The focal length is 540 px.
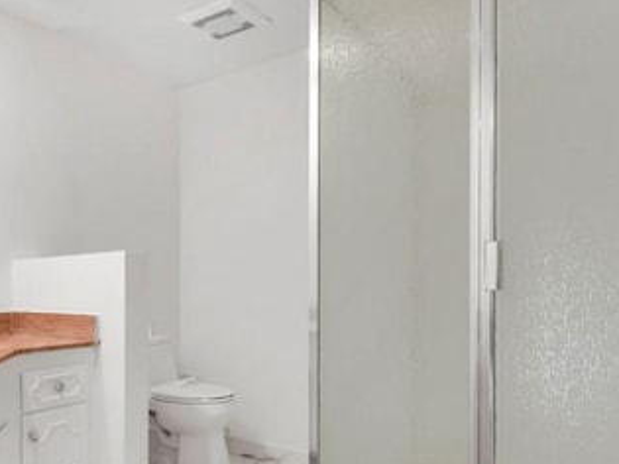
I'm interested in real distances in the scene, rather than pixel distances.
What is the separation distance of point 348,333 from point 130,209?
5.90 feet

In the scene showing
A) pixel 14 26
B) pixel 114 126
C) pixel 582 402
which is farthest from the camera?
pixel 114 126

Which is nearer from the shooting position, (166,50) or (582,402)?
(582,402)

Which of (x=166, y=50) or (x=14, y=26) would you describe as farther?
(x=166, y=50)

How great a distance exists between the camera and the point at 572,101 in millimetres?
1445

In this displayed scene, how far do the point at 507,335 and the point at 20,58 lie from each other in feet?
7.70

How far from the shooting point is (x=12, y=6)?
2.35m

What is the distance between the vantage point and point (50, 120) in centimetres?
252

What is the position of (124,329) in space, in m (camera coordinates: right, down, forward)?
(-0.70, 0.37, 1.91)

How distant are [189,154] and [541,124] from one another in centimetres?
232

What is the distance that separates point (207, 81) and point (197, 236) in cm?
95

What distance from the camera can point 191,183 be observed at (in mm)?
3346

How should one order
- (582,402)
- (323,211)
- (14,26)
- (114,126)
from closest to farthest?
(582,402)
(323,211)
(14,26)
(114,126)

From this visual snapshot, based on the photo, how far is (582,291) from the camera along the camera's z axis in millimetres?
1395

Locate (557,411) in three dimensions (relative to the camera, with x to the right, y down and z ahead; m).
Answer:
(0.58, 0.44, 1.39)

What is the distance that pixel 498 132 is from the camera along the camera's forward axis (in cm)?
151

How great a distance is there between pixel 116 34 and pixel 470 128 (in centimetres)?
194

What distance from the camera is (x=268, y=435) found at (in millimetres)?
2974

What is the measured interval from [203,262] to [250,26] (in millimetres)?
1337

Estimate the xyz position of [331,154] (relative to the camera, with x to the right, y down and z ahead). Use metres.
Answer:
(0.05, -0.23, 1.71)

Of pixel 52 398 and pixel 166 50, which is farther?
pixel 166 50

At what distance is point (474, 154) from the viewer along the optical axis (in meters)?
1.52

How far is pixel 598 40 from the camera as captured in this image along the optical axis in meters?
1.44
